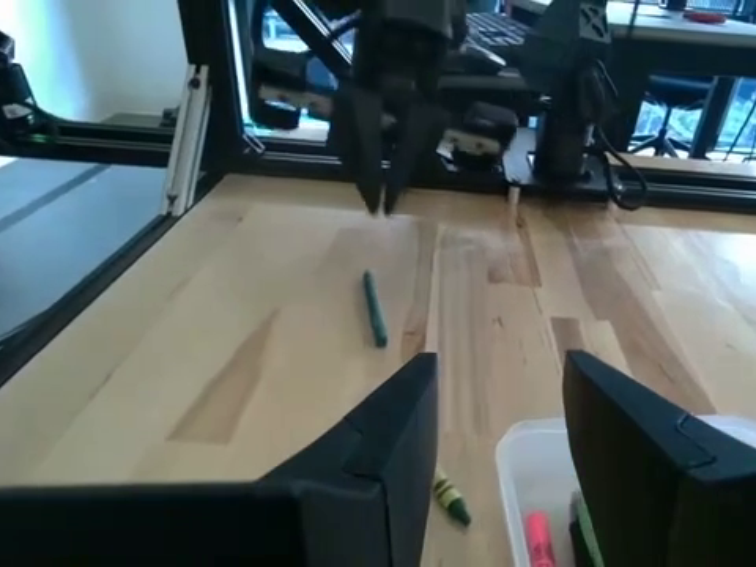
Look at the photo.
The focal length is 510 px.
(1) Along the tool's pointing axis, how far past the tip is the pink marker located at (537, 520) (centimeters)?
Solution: approx. 7.5 centimeters
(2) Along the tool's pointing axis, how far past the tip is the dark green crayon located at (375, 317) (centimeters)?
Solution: approx. 21.9 centimeters
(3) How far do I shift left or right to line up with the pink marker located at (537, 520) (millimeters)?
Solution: 27 millimeters to the right
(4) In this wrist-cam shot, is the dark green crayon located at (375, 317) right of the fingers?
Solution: no
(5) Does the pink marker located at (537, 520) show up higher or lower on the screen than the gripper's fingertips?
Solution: lower
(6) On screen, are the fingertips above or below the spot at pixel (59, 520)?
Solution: above
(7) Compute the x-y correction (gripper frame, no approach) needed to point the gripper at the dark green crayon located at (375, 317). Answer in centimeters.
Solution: 6.2 centimeters to the left and 8.6 centimeters down
